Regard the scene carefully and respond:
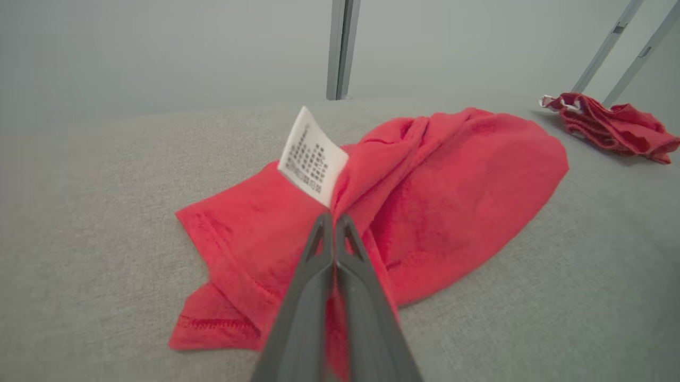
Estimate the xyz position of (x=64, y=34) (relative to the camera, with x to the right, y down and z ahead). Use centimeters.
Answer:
(-50.1, -31.1, 43.6)

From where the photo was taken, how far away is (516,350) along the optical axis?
6.54 inches

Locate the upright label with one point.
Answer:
(312, 156)

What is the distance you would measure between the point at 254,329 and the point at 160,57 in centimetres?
61.3

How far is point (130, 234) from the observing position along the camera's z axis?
0.621 feet

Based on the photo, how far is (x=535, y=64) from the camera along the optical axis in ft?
2.83

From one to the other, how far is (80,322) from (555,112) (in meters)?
0.68

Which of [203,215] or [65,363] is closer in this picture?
[65,363]

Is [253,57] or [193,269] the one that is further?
[253,57]

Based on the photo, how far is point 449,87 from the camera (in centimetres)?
81.7

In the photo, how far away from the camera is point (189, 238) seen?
0.629ft

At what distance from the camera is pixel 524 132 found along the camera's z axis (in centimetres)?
23.4

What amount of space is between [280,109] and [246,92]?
1.049 feet

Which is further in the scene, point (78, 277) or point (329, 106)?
point (329, 106)

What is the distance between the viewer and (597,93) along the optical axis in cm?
95.4

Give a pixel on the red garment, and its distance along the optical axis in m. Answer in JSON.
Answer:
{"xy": [451, 181], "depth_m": 0.177}

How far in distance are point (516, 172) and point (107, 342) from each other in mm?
301

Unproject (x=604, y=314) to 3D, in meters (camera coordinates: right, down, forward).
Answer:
(0.205, 0.086, 0.191)

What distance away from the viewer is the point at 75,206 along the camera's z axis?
0.20 metres
